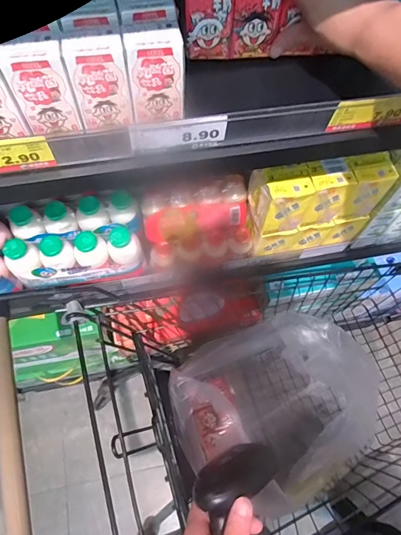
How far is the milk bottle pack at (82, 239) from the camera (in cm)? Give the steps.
Endpoints: (0, 252), (140, 231)
Actual span ≈ 23.4 cm
Span in pixels = √((140 - 0)² + (252 - 231)²) = 142 px
Focal length ≈ 380 px
Depth = focal length × actual span / span in pixels = 380 × 23.4 / 142 = 62.6 cm
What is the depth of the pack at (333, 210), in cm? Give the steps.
Endpoints: (247, 198), (399, 177)
Actual span ≈ 24.9 cm
Span in pixels = √((399 - 247)² + (198 - 177)²) = 153 px
Depth = focal length × actual span / span in pixels = 380 × 24.9 / 153 = 61.8 cm
